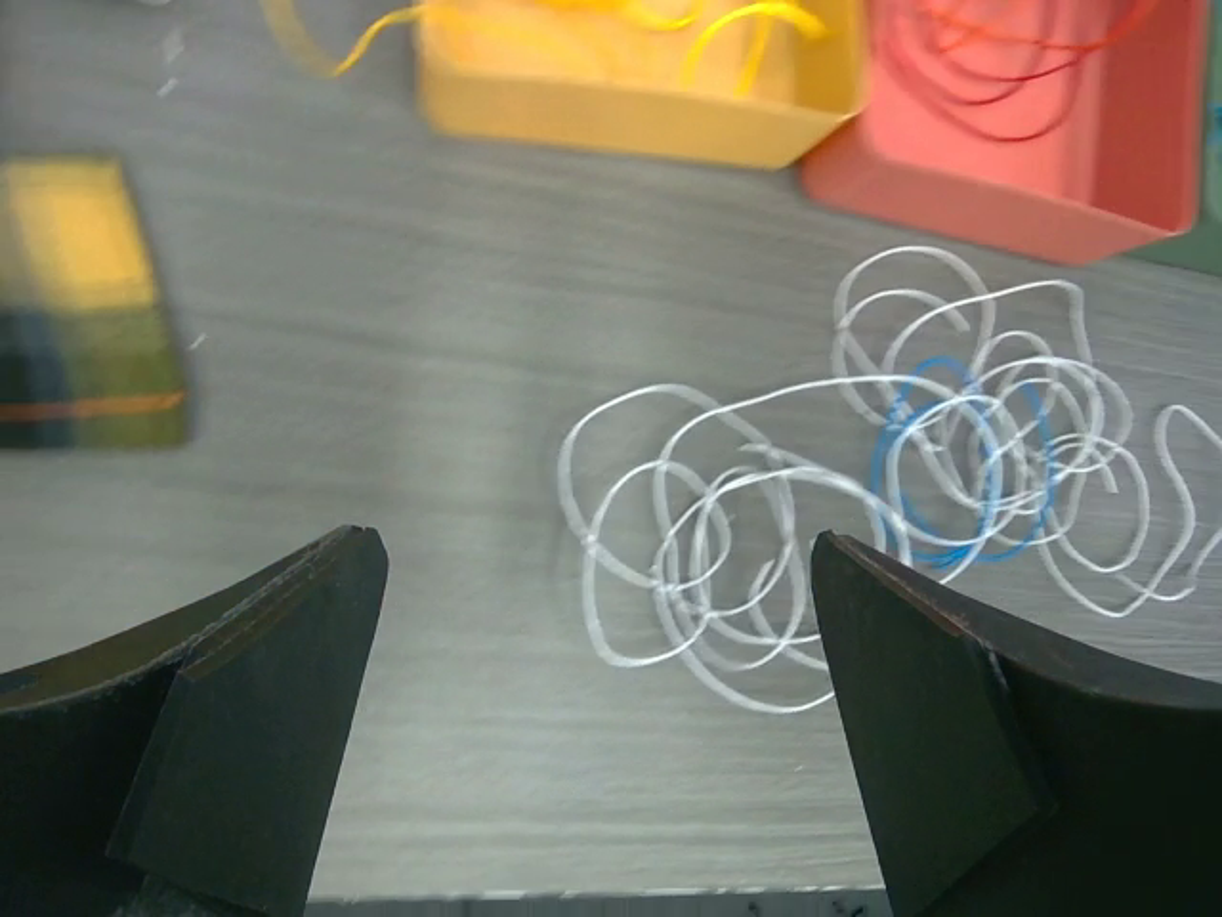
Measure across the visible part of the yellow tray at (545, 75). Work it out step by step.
Physical size ~ 18.2 cm
Edges: (419, 84), (863, 84)
Size in the image = 863 - 419 = 444 px
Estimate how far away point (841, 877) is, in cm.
35.9
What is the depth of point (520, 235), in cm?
32.9
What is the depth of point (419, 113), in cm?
31.9
